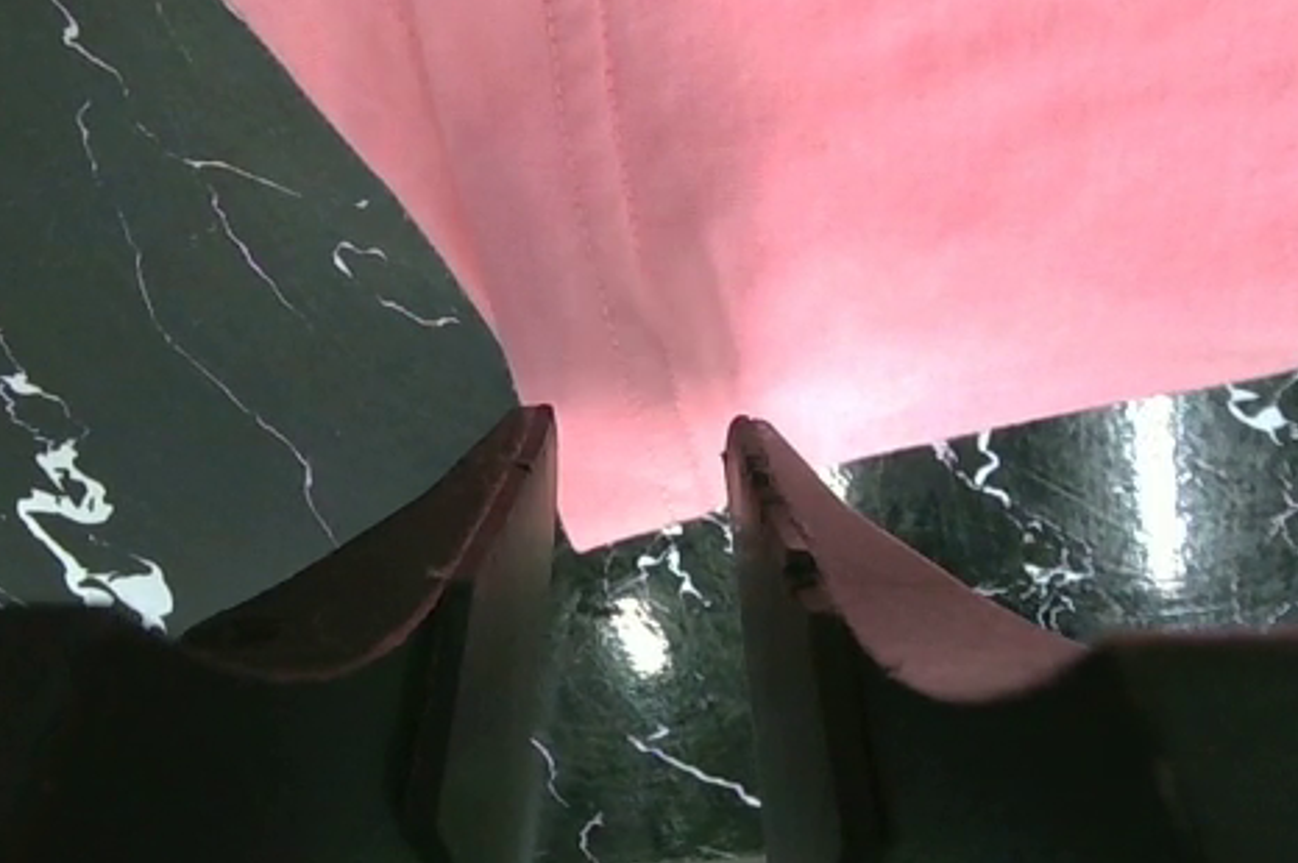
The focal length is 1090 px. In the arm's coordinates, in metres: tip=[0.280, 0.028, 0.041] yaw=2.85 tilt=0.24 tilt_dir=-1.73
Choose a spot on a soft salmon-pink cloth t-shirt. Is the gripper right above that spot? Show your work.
Soft salmon-pink cloth t-shirt: pixel (884, 37)
Spot straight below the gripper: (644, 398)
Offset right in the picture ≈ 0.029 m
Offset up in the picture ≈ 0.053 m
Picture right, in the arm's axes = (cos(yaw), sin(yaw)) = (cos(2.85), sin(2.85)) = (-0.958, 0.287)
Picture up, in the arm's axes = (-sin(yaw), cos(yaw)) = (-0.287, -0.958)
Move = offset right × picture right + offset up × picture up = 0.029 × (-0.958, 0.287) + 0.053 × (-0.287, -0.958) = (-0.043, -0.042) m
Target = tip + move = (0.280, 0.028) + (-0.043, -0.042) = (0.237, -0.014) m
Length of the move = √((-0.043)² + (-0.042)²) = 0.060 m
Lined up (within 0.02 m)? 0.060 ≥ 0.02, so no
